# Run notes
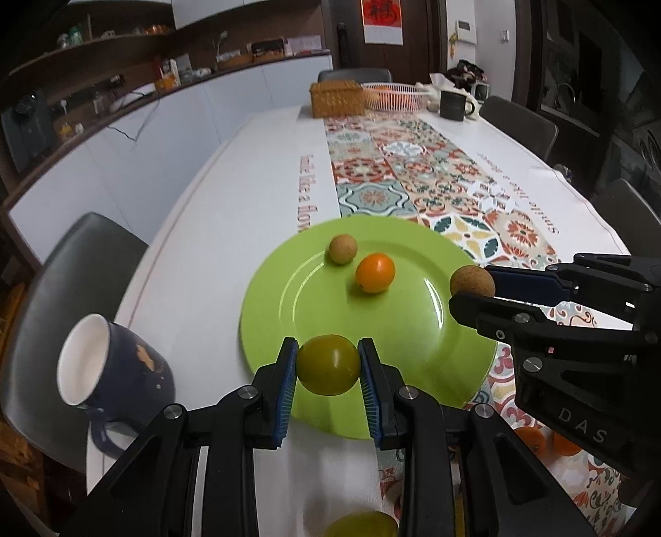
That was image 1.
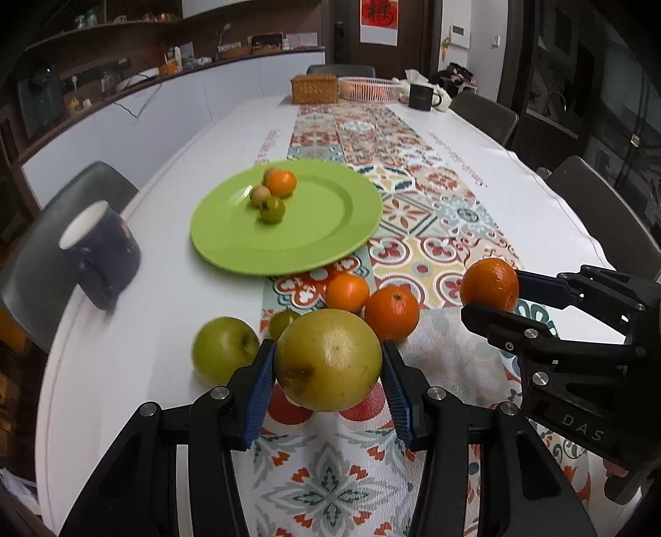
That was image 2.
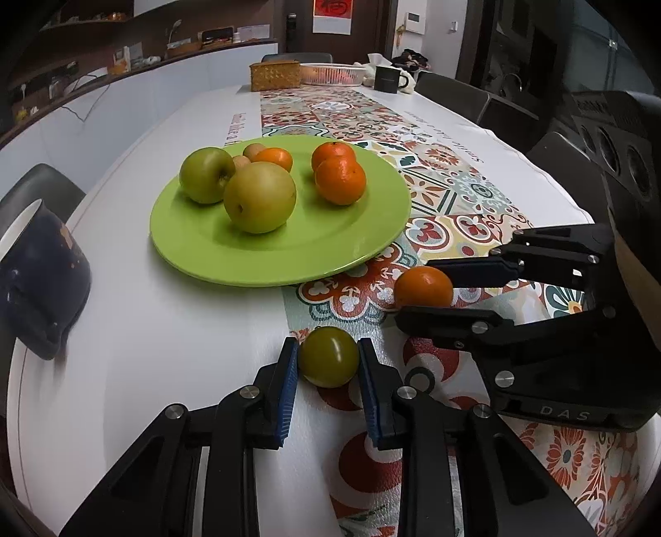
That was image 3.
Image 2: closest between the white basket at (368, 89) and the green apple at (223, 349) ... green apple
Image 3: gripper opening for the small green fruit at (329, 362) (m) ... 0.027
